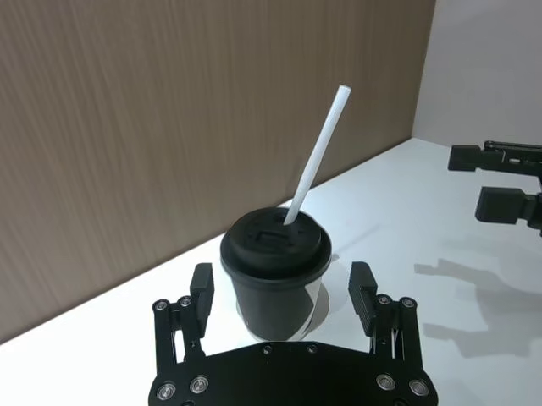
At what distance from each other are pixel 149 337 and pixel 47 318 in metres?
0.11

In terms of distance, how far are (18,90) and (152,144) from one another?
115 millimetres

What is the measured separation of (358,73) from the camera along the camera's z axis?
50.5 centimetres

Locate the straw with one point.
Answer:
[318, 156]

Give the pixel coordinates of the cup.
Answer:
(275, 280)

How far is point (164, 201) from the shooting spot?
0.37 m

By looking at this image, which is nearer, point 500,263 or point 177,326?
point 177,326

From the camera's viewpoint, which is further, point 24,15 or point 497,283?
point 497,283

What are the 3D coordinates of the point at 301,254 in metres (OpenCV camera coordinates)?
(0.023, 0.037, 0.247)

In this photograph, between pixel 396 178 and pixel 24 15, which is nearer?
pixel 24 15

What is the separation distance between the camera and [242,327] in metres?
0.32

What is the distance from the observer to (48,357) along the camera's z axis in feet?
0.98

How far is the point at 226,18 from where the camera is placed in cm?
33.0

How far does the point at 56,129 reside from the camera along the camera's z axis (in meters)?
0.27

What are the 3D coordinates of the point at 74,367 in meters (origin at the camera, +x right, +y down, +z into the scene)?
(-0.171, 0.143, 0.288)

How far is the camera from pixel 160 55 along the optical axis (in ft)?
0.99

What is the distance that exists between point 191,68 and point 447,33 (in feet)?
1.56

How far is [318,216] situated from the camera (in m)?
0.47

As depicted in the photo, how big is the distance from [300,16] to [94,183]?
0.29m
